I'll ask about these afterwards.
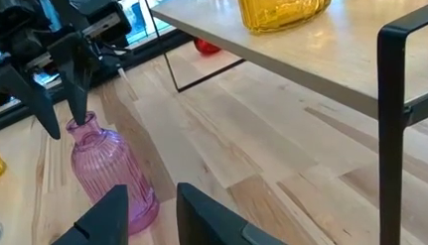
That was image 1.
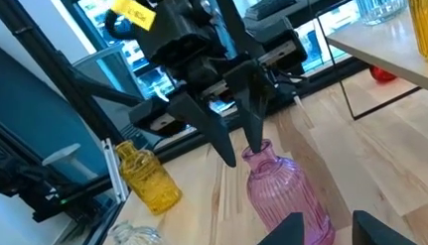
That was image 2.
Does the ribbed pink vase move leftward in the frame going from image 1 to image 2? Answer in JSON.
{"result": "no"}

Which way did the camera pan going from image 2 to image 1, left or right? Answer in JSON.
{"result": "right"}

